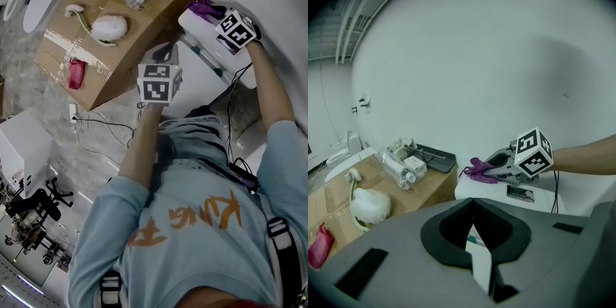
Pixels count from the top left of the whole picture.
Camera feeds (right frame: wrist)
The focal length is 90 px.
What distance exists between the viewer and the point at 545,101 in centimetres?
20.9

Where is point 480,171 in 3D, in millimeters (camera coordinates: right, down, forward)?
(60, 57, 282)

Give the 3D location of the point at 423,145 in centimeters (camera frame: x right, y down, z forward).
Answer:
(-24.2, -5.5, 56.1)

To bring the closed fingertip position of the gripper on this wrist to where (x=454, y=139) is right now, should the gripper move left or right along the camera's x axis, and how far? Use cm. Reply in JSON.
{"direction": "left", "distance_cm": 5.7}

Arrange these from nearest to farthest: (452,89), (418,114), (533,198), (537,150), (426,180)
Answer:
(537,150), (533,198), (452,89), (426,180), (418,114)

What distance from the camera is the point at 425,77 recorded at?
37.0cm

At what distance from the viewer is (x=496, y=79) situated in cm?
25.8

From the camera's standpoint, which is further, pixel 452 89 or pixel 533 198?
pixel 452 89

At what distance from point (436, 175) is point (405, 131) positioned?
42.1 centimetres

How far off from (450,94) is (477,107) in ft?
0.44

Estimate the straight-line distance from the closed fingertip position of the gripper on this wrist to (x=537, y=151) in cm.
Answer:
13.3

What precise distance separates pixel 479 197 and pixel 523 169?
14.1cm

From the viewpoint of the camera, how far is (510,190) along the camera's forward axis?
241 millimetres

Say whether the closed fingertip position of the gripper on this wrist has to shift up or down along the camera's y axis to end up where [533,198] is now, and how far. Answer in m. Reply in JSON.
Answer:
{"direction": "down", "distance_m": 0.081}

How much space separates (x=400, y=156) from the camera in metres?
0.49

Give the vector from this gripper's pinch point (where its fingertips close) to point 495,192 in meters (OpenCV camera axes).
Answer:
(0.077, 0.063, 0.138)

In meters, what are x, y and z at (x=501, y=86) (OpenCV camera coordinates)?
(0.137, -0.240, 0.260)

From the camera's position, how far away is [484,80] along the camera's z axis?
0.904ft

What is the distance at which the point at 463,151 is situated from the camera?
1.468 feet

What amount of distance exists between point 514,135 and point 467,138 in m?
0.21

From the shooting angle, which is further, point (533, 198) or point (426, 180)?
point (426, 180)

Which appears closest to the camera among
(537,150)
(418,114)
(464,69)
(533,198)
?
(537,150)

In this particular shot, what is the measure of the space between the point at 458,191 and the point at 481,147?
0.717ft

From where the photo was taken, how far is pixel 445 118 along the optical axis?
16.37 inches

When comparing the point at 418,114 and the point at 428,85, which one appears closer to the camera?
the point at 428,85

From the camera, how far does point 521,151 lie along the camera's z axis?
168mm

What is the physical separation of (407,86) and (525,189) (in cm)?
76.7
